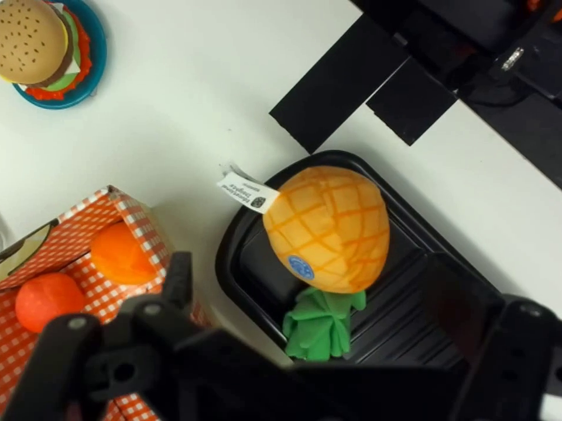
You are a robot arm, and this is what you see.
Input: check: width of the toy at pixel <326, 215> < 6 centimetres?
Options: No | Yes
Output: No
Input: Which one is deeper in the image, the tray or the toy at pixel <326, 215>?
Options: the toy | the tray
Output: the tray
